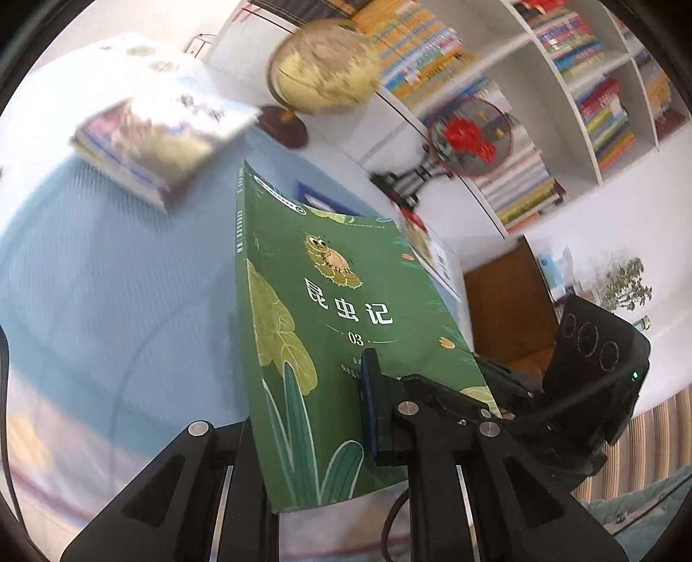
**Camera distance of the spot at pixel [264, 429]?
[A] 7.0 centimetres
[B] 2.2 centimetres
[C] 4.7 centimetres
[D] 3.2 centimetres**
A

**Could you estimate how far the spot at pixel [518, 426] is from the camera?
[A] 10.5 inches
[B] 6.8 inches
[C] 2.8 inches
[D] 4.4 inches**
D

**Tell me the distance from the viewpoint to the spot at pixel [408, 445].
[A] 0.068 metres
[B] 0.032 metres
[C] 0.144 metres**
A

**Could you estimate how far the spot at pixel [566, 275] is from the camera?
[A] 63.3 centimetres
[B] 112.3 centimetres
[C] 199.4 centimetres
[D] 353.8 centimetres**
A

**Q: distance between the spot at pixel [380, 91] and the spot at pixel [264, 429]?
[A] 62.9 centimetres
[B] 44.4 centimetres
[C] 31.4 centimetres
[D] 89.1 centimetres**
A

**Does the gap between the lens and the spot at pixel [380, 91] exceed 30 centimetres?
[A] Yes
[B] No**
A

